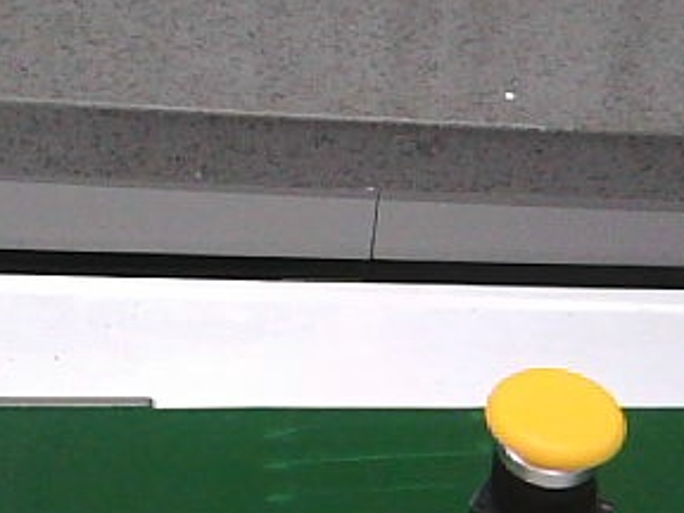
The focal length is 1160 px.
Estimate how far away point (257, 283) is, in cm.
60.6
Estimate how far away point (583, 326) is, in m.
0.600
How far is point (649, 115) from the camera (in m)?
0.582
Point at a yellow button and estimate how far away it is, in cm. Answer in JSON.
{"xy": [554, 419], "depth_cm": 30.6}
